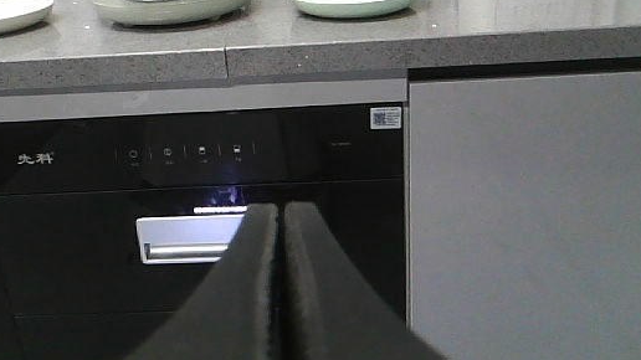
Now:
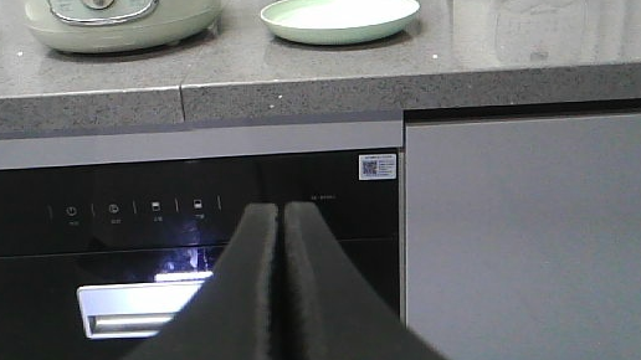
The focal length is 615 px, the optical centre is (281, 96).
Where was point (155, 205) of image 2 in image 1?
[202, 149]
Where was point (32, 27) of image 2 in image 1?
[99, 4]
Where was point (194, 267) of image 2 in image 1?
[233, 202]
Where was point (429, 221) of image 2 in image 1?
[429, 164]
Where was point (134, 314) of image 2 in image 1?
[182, 244]
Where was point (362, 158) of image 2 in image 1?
[373, 110]
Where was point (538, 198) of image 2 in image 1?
[520, 144]
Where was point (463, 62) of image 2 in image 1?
[458, 30]
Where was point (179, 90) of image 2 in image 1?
[224, 51]
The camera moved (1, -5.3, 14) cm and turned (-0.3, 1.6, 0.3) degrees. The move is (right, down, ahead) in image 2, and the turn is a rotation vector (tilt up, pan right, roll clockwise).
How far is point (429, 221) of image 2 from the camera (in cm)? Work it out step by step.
Match in image 1: (429, 164)
Lens distortion: small
Without the rotation = (429, 164) rotated by (0.3, -1.6, -0.3) degrees = (411, 160)
Parallax in y = 160 - 221 = -61 px
Pixels from centre = 160 - 96 = 64 px
Depth = (focal length * move down - pixels from centre * move ahead) / parallax = (615 * (-5.3) - 64 * 14) / (-61) = (-3259.5 - 896) / (-61) = -4155.5 / (-61) = 68.1 cm
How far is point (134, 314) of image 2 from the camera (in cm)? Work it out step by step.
Match in image 1: (182, 244)
Lens distortion: small
Without the rotation = (182, 244) rotated by (0.3, -1.6, -0.3) degrees = (165, 242)
Parallax in y = 242 - 314 = -72 px
Pixels from centre = 242 - 96 = 146 px
Depth = (focal length * move down - pixels from centre * move ahead) / parallax = (615 * (-5.3) - 146 * 14) / (-72) = (-3259.5 - 2044) / (-72) = -5303.5 / (-72) = 73.7 cm
